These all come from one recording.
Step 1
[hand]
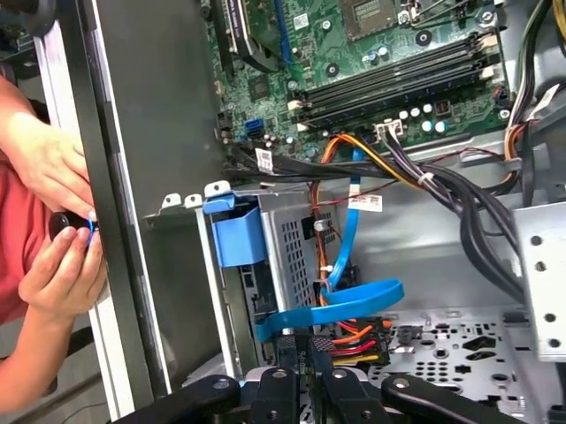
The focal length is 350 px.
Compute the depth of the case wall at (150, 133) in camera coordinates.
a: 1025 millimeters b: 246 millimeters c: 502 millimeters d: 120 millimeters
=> b
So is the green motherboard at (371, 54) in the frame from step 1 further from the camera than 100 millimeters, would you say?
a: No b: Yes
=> b
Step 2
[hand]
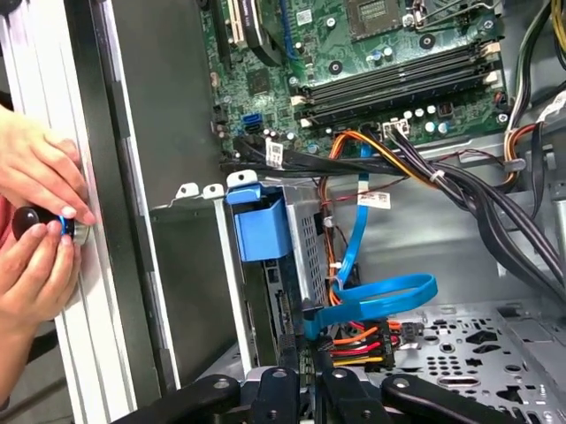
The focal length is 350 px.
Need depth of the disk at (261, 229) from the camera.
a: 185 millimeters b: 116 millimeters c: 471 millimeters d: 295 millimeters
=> a
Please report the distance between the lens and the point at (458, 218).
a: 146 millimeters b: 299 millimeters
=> b
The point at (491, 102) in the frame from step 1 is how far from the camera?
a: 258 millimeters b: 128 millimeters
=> a
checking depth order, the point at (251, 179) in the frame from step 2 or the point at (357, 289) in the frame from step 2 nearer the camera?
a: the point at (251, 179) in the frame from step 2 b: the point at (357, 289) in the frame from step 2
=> a
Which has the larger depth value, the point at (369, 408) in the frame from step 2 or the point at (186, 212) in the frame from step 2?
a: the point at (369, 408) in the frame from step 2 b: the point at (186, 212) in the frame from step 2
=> b
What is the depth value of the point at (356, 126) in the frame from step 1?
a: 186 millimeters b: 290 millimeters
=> b
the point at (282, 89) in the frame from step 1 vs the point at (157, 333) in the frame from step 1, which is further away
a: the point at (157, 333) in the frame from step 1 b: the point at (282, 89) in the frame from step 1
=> b
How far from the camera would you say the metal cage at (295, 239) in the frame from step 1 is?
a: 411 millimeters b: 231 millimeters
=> b
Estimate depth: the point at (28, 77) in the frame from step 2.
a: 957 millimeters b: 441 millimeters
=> b
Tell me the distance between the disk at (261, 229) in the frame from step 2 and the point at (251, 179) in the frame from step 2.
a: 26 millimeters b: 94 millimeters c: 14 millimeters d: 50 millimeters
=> a
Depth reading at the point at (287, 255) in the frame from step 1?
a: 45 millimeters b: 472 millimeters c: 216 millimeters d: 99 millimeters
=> c
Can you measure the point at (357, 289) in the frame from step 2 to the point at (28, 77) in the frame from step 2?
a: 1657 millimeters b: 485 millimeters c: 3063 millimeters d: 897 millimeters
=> b
